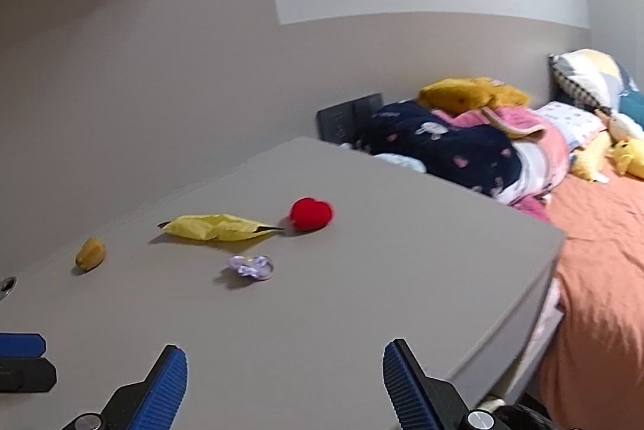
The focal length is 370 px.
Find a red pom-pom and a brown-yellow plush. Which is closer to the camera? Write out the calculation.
Red pom-pom: pixel (309, 215), depth ≈ 38.9 cm
Brown-yellow plush: pixel (457, 94), depth ≈ 67.7 cm
Comparison: 38.9 < 67.7
Answer: red pom-pom
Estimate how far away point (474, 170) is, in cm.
49.7
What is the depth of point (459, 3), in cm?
73.4
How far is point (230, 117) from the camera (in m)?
0.577
